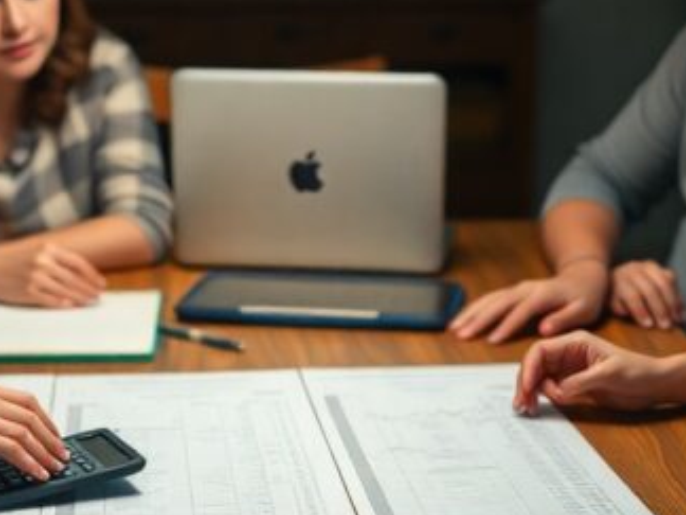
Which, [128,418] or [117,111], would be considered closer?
[128,418]

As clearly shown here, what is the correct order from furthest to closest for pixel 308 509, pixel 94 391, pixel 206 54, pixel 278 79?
1. pixel 206 54
2. pixel 278 79
3. pixel 94 391
4. pixel 308 509

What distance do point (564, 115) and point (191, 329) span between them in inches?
113

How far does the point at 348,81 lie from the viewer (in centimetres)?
192

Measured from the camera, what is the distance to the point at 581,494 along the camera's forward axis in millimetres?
1318

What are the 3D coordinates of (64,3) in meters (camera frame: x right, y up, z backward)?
(-0.36, 0.32, -2.16)

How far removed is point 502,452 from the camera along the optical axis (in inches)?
55.6

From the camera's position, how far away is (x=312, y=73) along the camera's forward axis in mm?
1965

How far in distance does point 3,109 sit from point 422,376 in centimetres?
79

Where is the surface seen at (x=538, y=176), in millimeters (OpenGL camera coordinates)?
(509, 210, -4464)

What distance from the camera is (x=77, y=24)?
2155mm

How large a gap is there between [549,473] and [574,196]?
82 cm

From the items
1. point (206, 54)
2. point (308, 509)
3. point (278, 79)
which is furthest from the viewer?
point (206, 54)

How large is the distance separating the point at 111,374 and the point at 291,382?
0.57ft

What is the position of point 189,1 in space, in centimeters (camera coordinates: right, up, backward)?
(-35, 58, -387)

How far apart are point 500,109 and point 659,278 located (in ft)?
7.37

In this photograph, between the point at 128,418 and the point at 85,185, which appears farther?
the point at 85,185

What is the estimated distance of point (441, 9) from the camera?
13.1ft

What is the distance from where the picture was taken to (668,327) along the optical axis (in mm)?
1803

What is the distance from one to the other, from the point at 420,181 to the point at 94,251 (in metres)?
0.39

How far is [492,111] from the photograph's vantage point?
4.07 metres

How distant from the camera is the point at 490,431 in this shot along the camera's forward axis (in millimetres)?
1465

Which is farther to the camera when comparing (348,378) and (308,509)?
(348,378)
